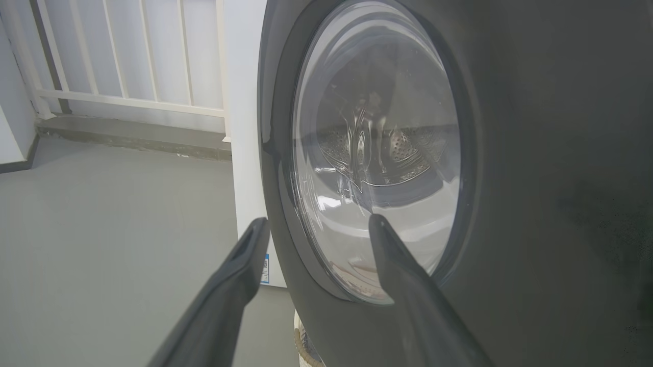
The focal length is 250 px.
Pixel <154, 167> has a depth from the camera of 48 inches.
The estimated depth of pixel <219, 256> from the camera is 30 inches.
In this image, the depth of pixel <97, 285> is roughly 24 inches.
